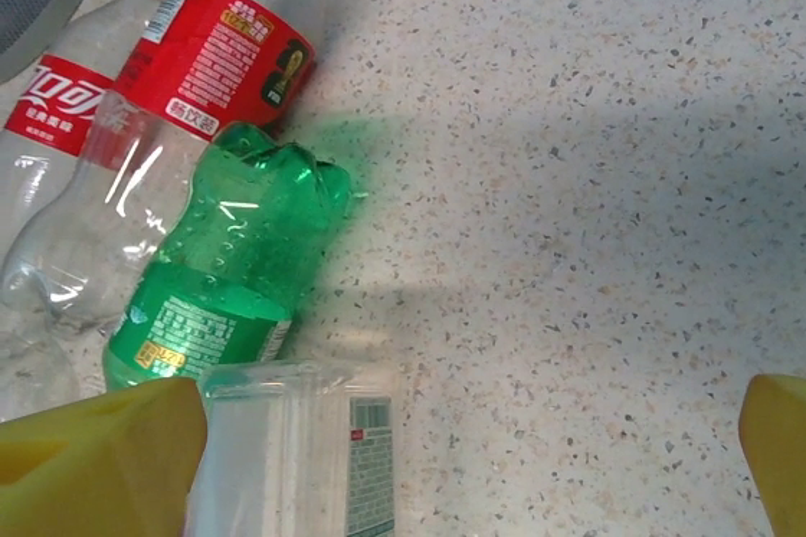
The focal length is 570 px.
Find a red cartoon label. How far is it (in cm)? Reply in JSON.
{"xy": [216, 61], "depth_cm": 24.1}
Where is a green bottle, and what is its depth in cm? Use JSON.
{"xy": [219, 295], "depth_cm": 20.7}
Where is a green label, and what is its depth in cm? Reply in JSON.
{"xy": [167, 336], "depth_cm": 20.2}
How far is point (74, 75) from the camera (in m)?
0.29
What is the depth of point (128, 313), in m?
0.21
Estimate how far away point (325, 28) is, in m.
0.30
